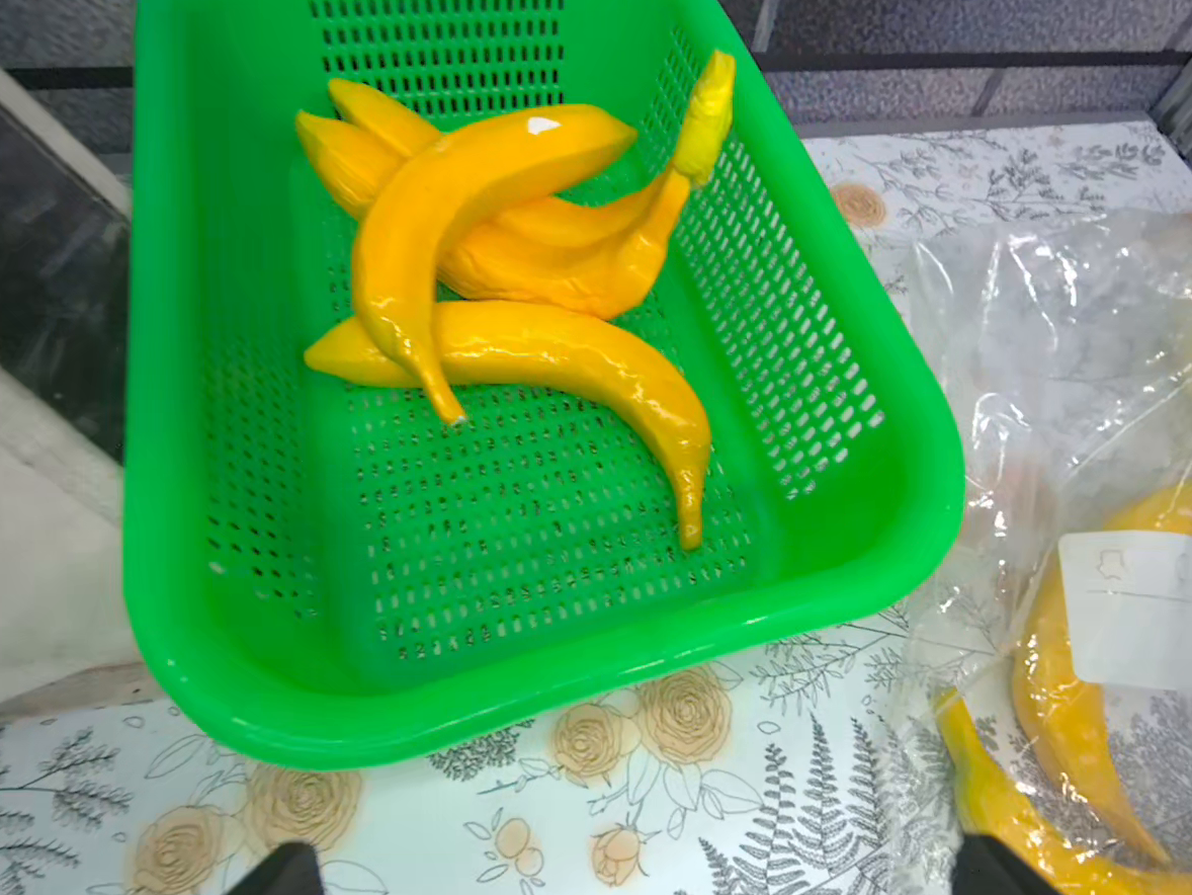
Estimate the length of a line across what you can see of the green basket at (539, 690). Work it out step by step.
Real size ≈ 26.5 cm
Opposite edges: (130, 345), (912, 339)
Apparent size = √((912 − 130)² + (345 − 339)²) = 782 px
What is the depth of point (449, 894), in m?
0.242
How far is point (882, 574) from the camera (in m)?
0.220
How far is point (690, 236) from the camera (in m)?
0.368
